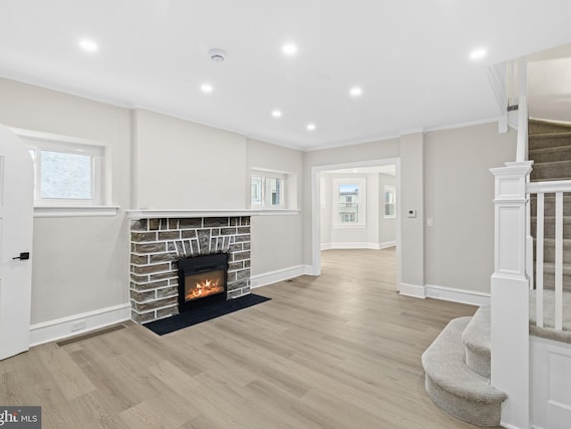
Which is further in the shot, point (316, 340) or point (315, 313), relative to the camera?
point (315, 313)

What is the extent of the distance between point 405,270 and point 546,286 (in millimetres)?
2258

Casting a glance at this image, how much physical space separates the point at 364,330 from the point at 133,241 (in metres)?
2.81

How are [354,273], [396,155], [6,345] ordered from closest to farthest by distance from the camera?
1. [6,345]
2. [396,155]
3. [354,273]

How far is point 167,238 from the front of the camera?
3.70 m

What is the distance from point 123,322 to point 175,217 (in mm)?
1324

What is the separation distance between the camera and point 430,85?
300 cm

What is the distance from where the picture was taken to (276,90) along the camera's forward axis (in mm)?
3164

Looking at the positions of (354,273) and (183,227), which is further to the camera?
(354,273)

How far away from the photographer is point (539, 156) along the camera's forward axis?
341cm

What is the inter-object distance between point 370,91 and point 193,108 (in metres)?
2.10

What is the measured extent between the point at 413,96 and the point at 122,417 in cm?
380

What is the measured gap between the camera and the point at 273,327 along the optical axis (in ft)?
11.2

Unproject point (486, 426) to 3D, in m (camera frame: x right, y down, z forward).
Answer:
(1.21, 1.28, 1.80)

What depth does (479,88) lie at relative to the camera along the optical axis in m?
3.06

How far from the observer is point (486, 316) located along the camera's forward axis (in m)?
2.54

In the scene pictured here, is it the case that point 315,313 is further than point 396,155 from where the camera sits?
No

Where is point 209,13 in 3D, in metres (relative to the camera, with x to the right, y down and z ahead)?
(-0.48, -1.27, 1.94)

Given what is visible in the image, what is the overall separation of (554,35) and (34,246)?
15.3ft

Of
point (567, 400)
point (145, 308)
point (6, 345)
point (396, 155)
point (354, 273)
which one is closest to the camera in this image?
point (567, 400)

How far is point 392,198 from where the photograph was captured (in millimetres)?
11042

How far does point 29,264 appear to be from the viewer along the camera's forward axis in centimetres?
284

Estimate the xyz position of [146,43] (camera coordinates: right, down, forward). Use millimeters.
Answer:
(-1039, -1274, 2291)
